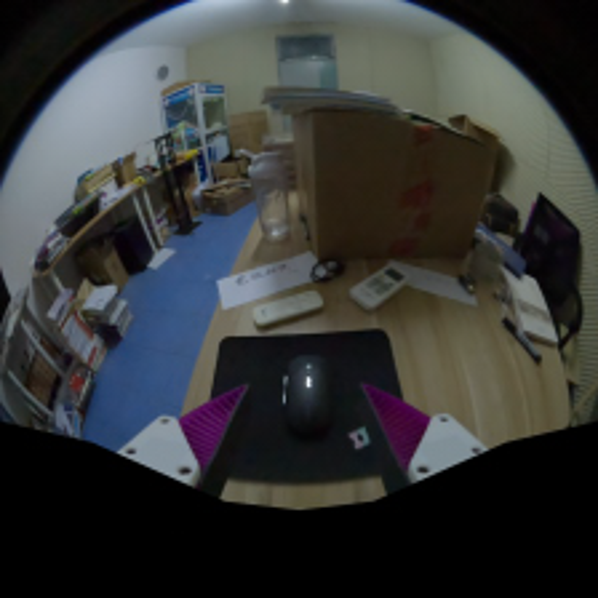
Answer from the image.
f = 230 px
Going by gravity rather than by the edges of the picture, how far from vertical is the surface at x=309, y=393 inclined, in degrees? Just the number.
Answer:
85
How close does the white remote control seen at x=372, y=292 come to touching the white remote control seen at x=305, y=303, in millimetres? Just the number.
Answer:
49
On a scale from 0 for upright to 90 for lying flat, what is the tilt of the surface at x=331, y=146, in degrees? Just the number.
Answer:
1
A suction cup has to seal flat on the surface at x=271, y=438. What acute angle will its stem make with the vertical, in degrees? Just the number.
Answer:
1
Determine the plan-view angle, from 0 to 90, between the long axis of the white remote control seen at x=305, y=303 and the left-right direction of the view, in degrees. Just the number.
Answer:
20
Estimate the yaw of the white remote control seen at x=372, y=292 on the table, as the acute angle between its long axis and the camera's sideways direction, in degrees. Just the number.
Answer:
34
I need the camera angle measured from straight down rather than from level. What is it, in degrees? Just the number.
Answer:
45
